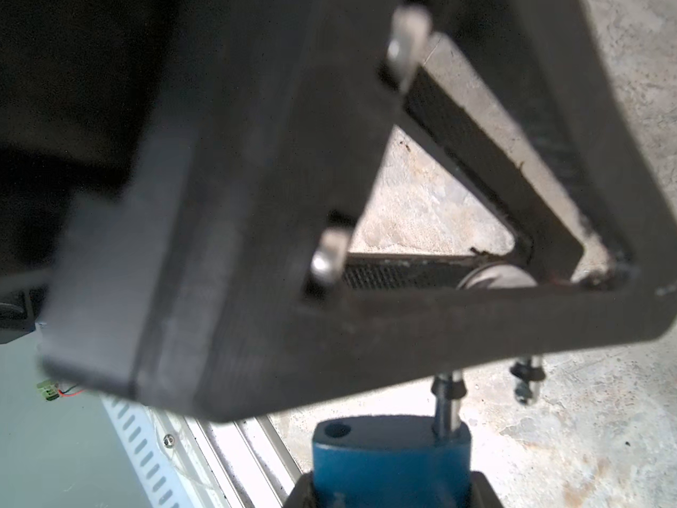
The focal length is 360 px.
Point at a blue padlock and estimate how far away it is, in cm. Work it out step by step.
Position in the image: (388, 473)
Endpoints: (317, 498), (467, 498)
Size in pixels = 467 - 317 = 150 px
Real size ≈ 3.5 cm
Depth = focal length · real size / size in pixels = 360 · 3.5 / 150 = 8.4 cm
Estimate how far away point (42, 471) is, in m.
0.34
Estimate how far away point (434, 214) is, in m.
0.21
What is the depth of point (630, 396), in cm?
17.9
